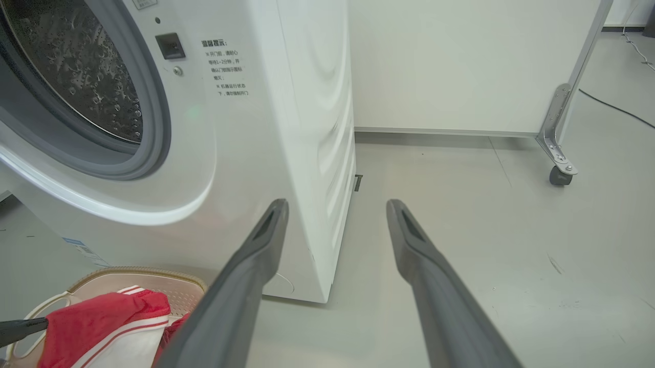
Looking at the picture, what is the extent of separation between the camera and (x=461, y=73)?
0.704 metres

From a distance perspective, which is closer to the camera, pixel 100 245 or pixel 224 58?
pixel 224 58

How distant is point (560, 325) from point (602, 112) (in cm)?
107.7

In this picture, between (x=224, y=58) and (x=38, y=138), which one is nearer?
(x=224, y=58)

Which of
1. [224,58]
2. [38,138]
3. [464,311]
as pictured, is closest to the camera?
[464,311]

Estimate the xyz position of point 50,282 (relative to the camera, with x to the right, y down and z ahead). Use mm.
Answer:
(-689, 201, 614)

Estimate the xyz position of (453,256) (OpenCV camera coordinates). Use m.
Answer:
(0.288, 0.117, 0.552)

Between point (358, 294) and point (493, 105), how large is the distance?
0.683 metres

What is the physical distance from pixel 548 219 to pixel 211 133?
749 mm

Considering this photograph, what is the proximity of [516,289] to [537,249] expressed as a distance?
0.130 m

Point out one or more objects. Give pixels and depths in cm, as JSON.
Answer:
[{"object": "dimpled steel drum", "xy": [77, 76], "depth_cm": 42.4}, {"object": "grey gasket", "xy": [153, 127], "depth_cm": 28.9}, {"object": "white panel", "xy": [451, 61], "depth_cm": 69.2}, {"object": "caster", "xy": [560, 176], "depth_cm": 64.6}]

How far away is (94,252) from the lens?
1.779 ft

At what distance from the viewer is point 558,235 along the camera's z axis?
1.809ft

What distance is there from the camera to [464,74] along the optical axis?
2.304 feet

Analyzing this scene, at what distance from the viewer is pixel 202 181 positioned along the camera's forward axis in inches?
12.78

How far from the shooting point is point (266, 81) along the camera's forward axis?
0.700 feet

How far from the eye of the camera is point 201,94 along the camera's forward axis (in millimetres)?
246

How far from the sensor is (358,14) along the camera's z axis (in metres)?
0.678
